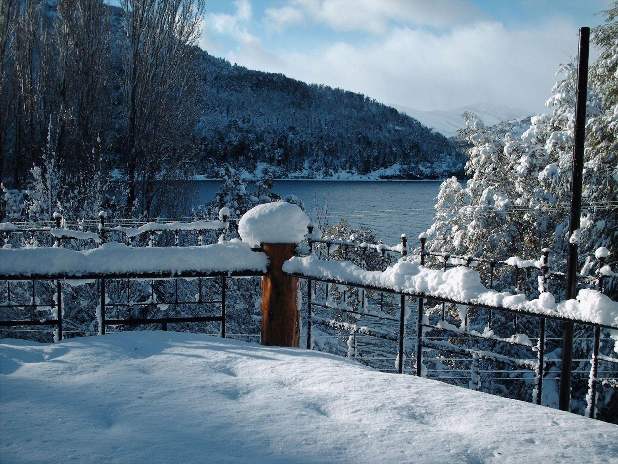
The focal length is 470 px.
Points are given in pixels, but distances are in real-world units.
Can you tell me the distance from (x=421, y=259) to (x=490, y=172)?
1124 cm

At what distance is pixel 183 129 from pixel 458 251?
11.0m

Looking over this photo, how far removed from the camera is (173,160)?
1753cm

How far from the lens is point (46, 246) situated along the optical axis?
42.3 feet

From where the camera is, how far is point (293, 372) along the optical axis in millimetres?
2535

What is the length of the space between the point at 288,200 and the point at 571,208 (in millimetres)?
14926

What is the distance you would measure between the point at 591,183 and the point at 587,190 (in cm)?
21

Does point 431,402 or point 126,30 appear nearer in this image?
point 431,402

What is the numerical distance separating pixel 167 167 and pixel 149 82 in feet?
10.0

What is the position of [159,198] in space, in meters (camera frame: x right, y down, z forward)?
(-5.62, -1.27, 17.55)

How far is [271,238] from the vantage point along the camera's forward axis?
3.46 metres

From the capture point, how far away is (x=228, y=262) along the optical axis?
3.44 metres

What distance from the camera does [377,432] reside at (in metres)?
1.86

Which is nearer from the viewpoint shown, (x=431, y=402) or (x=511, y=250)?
(x=431, y=402)

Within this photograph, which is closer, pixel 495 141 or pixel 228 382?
pixel 228 382

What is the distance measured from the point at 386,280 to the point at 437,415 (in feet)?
3.52

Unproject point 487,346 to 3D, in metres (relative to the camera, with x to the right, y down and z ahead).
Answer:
(5.28, 3.38, 13.82)

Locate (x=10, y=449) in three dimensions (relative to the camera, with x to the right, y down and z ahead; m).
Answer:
(-1.01, 0.74, 1.58)

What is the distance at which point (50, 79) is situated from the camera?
1861 cm

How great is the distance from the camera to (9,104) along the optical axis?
1862 cm

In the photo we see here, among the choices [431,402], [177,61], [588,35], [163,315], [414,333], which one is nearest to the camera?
[431,402]

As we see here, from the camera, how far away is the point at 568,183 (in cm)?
1223

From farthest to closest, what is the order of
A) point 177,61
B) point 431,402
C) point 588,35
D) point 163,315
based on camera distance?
point 177,61, point 163,315, point 588,35, point 431,402
